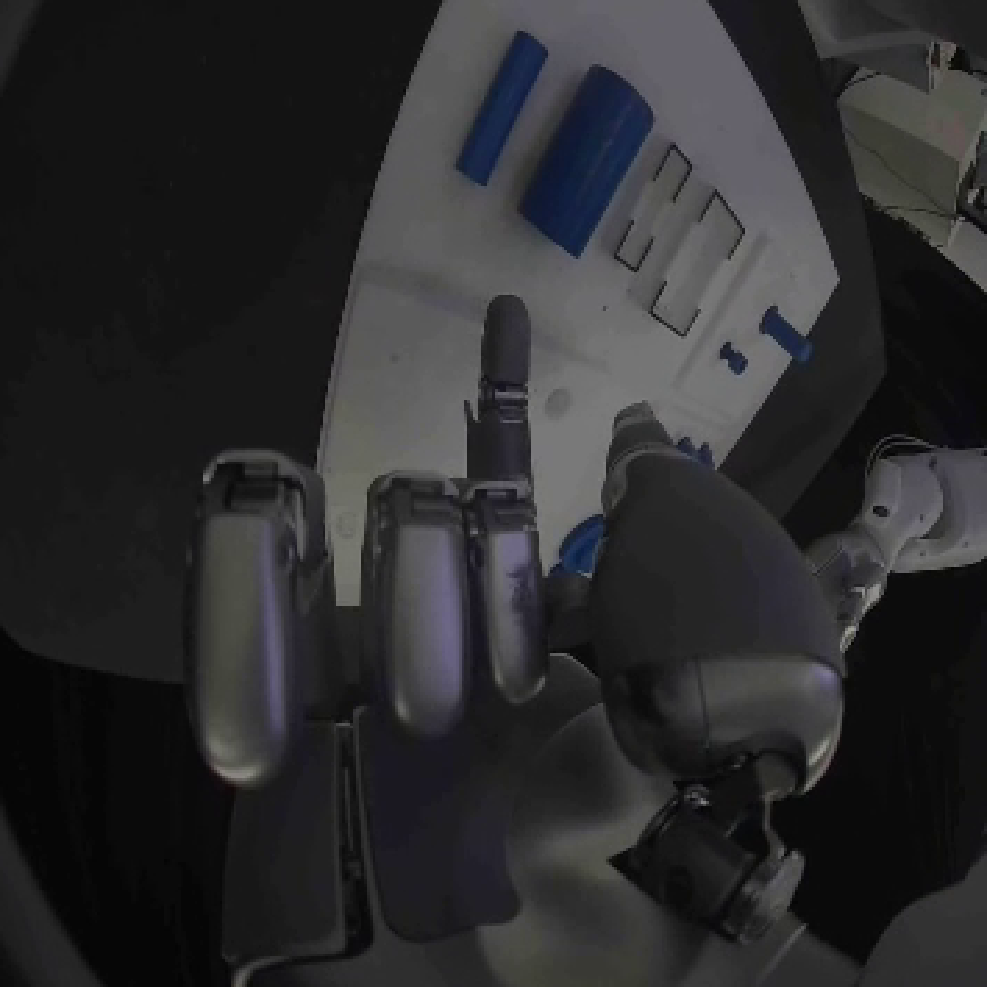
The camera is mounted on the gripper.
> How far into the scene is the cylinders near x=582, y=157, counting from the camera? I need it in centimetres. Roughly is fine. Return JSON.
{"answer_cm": 13}
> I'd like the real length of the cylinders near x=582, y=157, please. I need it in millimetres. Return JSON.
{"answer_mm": 61}
